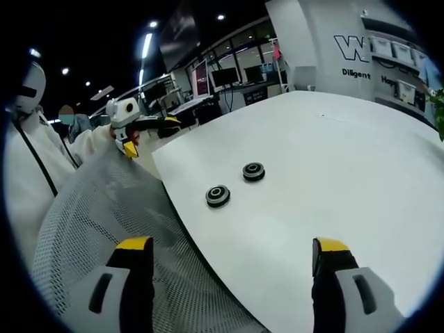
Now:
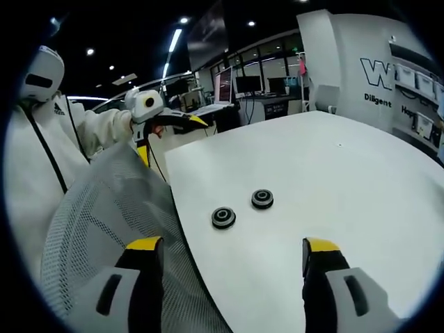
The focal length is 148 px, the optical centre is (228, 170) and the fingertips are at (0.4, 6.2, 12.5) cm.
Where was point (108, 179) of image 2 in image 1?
[97, 179]
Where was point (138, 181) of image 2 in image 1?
[127, 179]
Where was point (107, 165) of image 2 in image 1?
[96, 166]
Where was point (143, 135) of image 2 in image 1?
[126, 135]
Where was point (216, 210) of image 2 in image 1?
[210, 189]
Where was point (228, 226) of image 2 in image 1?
[223, 203]
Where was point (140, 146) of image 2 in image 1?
[126, 142]
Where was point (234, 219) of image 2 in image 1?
[228, 195]
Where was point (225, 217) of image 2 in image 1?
[219, 194]
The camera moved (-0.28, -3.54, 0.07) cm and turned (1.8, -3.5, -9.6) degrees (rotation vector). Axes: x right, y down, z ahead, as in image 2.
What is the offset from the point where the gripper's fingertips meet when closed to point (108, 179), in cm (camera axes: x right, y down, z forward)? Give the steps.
Match in image 1: (97, 179)
Lens distortion: too large to triangulate
Depth by eye: about 19.5 cm
Right of the camera: about -21.0 cm
Down from the camera: about 1.5 cm
Offset = (right, down, depth) - fingertips = (-21.0, 1.5, 19.5) - (0.4, 6.2, 12.5) = (-21.4, -4.7, 7.0) cm
Is that point where the fingertips would close? no
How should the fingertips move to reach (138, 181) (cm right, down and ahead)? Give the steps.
Match in image 1: (127, 179)
Lens distortion: too large to triangulate
Depth by eye: about 27.5 cm
Right of the camera: about -19.4 cm
Down from the camera: about 2.4 cm
Offset = (right, down, depth) - fingertips = (-19.4, 2.4, 27.5) - (0.4, 6.2, 12.5) = (-19.8, -3.8, 15.0) cm
Is that point where the fingertips would close? no
